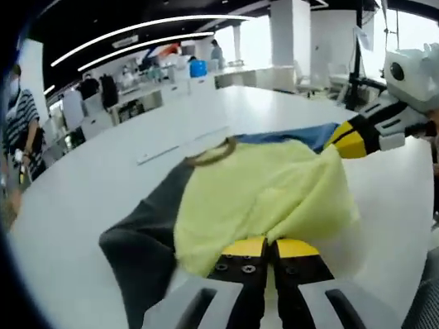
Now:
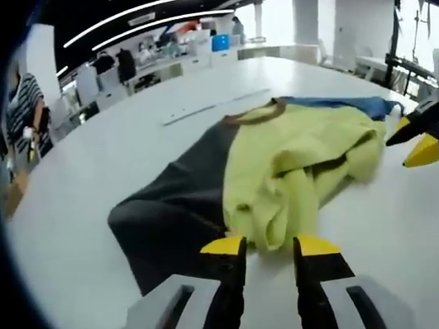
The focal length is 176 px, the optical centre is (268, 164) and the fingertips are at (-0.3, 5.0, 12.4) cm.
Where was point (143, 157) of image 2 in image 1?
[122, 193]
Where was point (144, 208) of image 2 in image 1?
[124, 235]
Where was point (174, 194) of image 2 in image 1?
[144, 225]
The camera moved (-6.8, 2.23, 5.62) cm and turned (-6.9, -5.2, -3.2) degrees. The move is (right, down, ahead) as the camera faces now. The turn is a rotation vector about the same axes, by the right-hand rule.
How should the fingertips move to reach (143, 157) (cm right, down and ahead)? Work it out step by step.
Match in image 1: (122, 193)
Lens distortion: too large to triangulate
Depth by eye ≈ 24.7 cm
Right of the camera ≈ -21.6 cm
Down from the camera ≈ -1.1 cm
From the fingertips = (right, down, depth) − fingertips = (-21.6, -1.1, 24.7) − (-0.3, 5.0, 12.4) = (-21.3, -6.1, 12.3) cm
Between the fingers? no
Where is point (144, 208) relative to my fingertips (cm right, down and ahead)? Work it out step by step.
Match in image 1: (124, 235)
Lens distortion: too large to triangulate
Depth by eye ≈ 13.4 cm
Right of the camera ≈ -11.9 cm
Down from the camera ≈ 4.3 cm
From the fingertips = (right, down, depth) − fingertips = (-11.9, 4.3, 13.4) − (-0.3, 5.0, 12.4) = (-11.6, -0.7, 1.0) cm
Between the fingers? no
